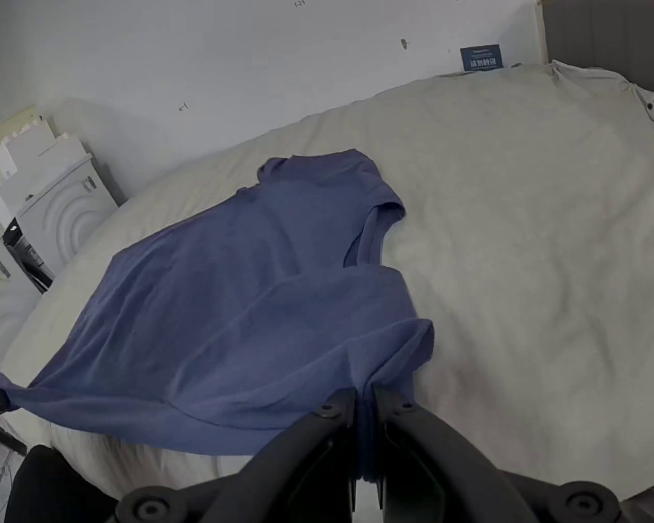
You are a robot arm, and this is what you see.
If I'm looking through this camera, how far away is the spot at <489, 206>? Answer in millimetres. Roughly is fine.
287 millimetres
Report the depth value at the spot at <388, 74>. Answer in millimetres. Roughly is fine.
1001 millimetres
depth of the spot at <158, 248> relative to the spot at <513, 362>, how much more
Answer in millimetres. Roughly is fine.
326 millimetres
What depth would a depth sensor at the camera report for the spot at <526, 438>? Answer in millimetres. Roughly is fine.
125 millimetres
Report the depth value at the spot at <226, 56>. Answer in millimetres. Roughly is fine.
988 millimetres
Depth of the spot at <259, 17> from the viewer? Answer in millimetres. Roughly is fine.
881 millimetres
Tell me how far it is between the spot at <158, 248> and the spot at <388, 74>. Answer in millimetres. Roughly is fine.
1038 millimetres
